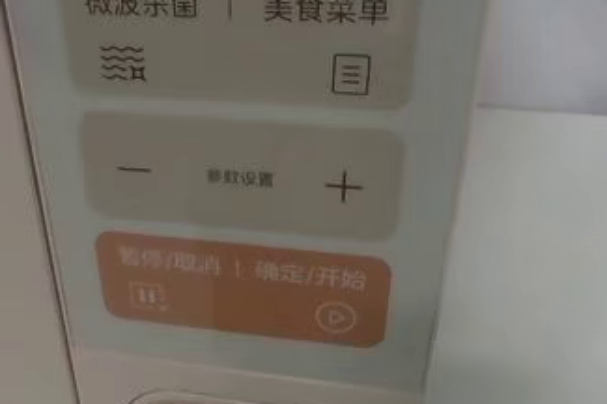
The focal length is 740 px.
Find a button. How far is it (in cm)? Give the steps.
Position in the image: (260, 176)
Edge pixels: (84, 166), (399, 186)
Size in the image = √((399 - 84)² + (186 - 166)²) = 316 px
Physical size ≈ 5.8 cm
Depth = focal length · physical size / size in the image = 740 · 5.8 / 316 = 13.6 cm
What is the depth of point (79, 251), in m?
0.153
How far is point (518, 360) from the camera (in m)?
0.252
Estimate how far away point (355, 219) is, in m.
0.133
